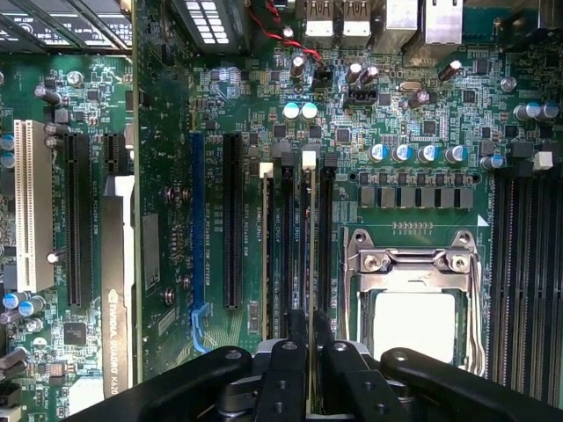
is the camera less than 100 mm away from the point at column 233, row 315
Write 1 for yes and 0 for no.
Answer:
0
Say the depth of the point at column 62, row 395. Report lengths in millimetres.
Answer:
189 mm
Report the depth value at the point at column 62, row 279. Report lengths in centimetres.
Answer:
18.6 cm
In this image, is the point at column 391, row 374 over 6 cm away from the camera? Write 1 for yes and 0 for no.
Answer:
1
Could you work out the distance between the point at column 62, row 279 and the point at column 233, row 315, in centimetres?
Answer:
9.4 cm
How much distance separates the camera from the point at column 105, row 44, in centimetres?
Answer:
17.6 cm
